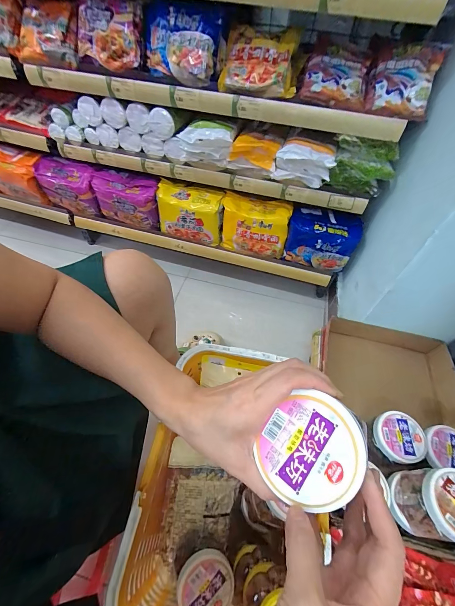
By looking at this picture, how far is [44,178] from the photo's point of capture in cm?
81.9

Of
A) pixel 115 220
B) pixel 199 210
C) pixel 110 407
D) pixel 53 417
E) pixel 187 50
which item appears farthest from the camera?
pixel 115 220

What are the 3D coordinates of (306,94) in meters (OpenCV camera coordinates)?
(0.162, -0.431, 0.559)

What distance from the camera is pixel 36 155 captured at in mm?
843

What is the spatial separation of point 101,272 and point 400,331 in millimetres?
678

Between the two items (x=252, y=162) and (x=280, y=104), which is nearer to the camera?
(x=280, y=104)

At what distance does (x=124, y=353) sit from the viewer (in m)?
0.276

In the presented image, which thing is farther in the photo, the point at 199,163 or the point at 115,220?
the point at 115,220

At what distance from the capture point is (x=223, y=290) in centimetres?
98.4

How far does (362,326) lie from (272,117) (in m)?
0.538

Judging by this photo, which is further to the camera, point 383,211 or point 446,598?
point 383,211

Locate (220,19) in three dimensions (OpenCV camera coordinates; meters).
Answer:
(-0.014, -0.550, 0.524)

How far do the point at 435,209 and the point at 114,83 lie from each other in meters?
0.710

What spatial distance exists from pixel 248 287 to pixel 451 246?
0.606m

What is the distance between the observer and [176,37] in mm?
543

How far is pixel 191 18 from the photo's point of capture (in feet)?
1.713

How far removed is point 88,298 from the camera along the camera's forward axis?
308mm

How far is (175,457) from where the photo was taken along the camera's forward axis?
1.744 feet

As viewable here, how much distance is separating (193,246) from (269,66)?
1.609 ft

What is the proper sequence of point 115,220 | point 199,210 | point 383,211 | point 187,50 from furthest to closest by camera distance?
point 115,220, point 199,210, point 383,211, point 187,50

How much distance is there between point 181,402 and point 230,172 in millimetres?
652

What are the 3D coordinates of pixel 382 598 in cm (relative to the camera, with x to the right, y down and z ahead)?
(9.2, 17.5, 16.0)

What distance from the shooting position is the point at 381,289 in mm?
598
